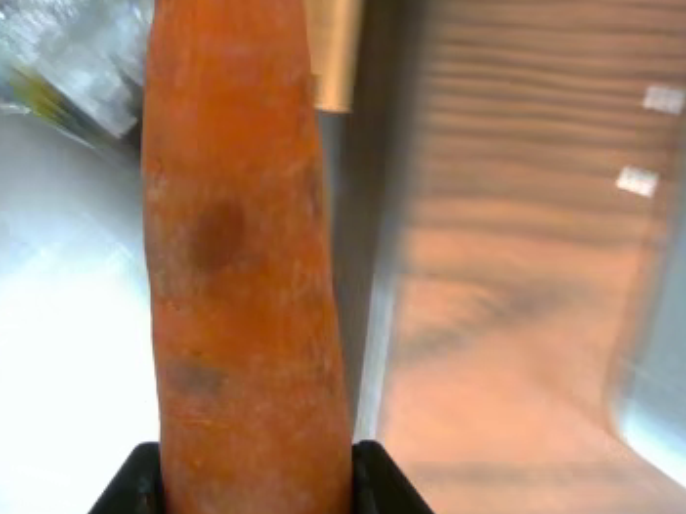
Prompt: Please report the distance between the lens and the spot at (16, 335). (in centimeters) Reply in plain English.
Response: Maybe 14.0 cm.

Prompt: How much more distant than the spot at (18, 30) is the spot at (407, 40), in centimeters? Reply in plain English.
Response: Depth difference is 4.8 cm.

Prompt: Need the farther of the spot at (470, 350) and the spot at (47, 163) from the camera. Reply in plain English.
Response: The spot at (470, 350).

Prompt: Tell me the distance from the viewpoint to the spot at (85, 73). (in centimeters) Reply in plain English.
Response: Its depth is about 10.8 cm.

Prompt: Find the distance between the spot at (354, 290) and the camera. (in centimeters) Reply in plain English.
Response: Around 16.8 cm.

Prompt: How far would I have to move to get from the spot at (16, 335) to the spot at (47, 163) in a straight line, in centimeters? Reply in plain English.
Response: I'd say 4.2 cm.

